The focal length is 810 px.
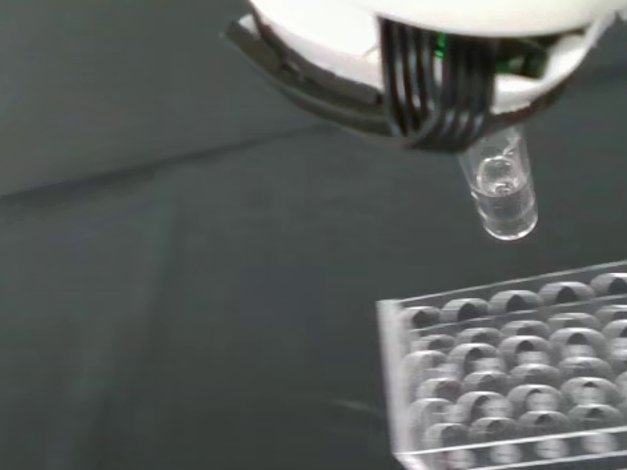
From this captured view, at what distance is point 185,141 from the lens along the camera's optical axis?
2.088 feet

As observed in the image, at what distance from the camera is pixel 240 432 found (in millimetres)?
493

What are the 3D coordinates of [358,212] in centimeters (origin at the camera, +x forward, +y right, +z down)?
(54.4, 3.0, -1.5)

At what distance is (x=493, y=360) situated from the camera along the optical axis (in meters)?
0.45

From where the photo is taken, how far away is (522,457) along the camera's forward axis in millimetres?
425

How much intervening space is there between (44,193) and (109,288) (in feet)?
0.41

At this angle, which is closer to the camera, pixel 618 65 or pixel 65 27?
pixel 618 65

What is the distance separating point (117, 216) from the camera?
2.034 feet

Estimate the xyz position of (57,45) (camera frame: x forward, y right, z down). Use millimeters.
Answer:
(756, -234, -173)

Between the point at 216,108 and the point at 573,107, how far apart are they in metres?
0.27

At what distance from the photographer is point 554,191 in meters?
0.50

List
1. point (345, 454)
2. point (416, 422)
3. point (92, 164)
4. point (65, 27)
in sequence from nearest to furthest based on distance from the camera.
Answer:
point (416, 422)
point (345, 454)
point (92, 164)
point (65, 27)

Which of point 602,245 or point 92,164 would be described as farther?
point 92,164

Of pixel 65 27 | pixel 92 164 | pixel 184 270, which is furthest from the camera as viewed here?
pixel 65 27

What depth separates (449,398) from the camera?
0.45 m

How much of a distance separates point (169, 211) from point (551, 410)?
31.1cm

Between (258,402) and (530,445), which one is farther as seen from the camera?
(258,402)

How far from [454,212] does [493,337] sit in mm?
94

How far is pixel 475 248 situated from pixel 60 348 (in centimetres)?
29.6

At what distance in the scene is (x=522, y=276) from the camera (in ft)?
1.57

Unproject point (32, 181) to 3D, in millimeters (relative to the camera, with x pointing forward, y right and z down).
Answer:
(673, -229, -43)

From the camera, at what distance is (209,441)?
1.630 ft

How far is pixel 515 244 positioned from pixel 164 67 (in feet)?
1.15
